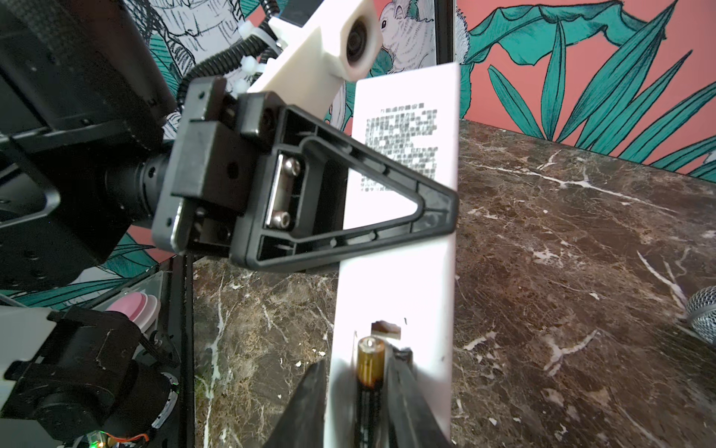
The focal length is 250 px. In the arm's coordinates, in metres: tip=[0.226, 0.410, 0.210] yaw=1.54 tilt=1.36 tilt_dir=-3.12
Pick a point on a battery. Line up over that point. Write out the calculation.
Battery: pixel (371, 347)
Where the gripper would land: (352, 376)
Error right in the picture ≈ 0.009 m
Error up in the picture ≈ 0.005 m
Picture right, in the arm's axes = (cos(yaw), sin(yaw)) = (cos(1.54), sin(1.54)) = (0.031, 1.000)
Picture up, in the arm's axes = (-sin(yaw), cos(yaw)) = (-1.000, 0.031)
Move = error right · picture right + error up · picture up = 0.009 · (0.031, 1.000) + 0.005 · (-1.000, 0.031) = (-0.005, 0.009) m
New position = tip + move = (0.226, 0.410) + (-0.005, 0.009) = (0.221, 0.419) m
Distance to move = √((-0.005)² + 0.009²) = 0.010 m
Lined up to begin with (within 0.02 m)? 0.010 < 0.02, so yes
